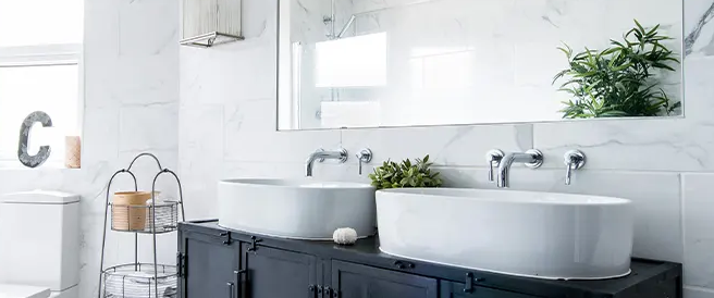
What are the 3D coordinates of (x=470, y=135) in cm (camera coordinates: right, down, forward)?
(33, -4, 183)

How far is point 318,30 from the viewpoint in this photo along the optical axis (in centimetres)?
222

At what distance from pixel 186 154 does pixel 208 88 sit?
13.0 inches

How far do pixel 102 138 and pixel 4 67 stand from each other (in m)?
0.83

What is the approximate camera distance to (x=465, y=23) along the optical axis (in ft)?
6.21

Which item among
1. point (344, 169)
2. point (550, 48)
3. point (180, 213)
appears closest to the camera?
point (550, 48)

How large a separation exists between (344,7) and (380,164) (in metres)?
0.61

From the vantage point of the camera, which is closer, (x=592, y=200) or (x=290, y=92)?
(x=592, y=200)

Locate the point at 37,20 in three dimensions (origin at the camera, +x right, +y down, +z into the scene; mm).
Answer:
(-1758, -717, 2956)

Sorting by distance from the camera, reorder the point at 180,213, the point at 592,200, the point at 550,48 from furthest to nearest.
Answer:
the point at 180,213
the point at 550,48
the point at 592,200

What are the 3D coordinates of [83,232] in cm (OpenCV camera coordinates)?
(-139, 42, 273)

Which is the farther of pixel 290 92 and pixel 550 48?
pixel 290 92

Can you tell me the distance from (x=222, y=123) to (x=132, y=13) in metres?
0.82

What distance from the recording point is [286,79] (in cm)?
229

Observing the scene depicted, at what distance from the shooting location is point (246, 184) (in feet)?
6.06

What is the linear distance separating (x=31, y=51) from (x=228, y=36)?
1.32 m

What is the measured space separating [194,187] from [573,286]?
1.77m

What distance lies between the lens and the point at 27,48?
288 cm

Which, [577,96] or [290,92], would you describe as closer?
[577,96]

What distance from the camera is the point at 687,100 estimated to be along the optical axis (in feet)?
5.06

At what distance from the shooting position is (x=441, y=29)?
6.36ft

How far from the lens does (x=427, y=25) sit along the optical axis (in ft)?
6.46

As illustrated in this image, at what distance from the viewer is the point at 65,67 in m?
2.93
